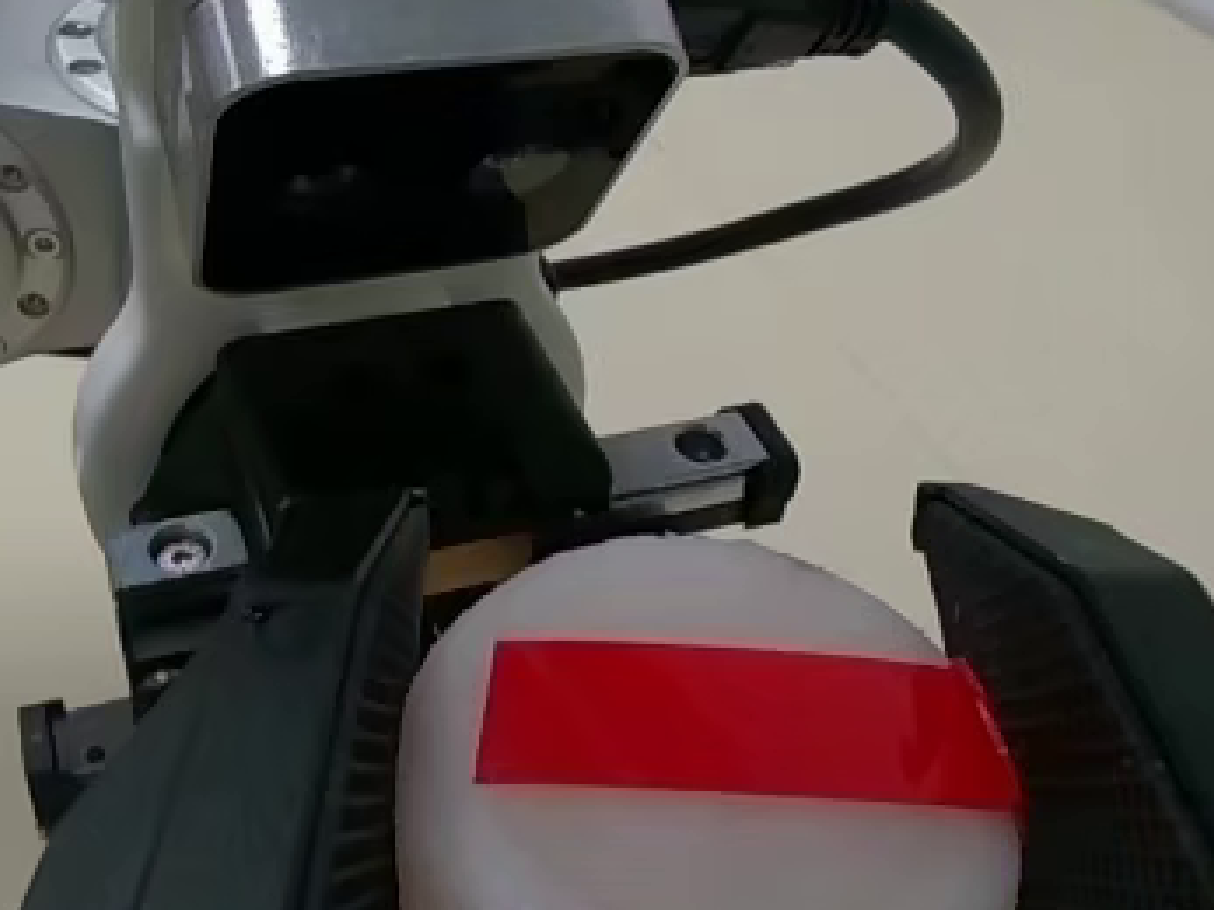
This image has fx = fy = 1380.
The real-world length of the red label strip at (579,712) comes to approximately 1.2 inches.
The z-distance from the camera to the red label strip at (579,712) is 3.2 inches.
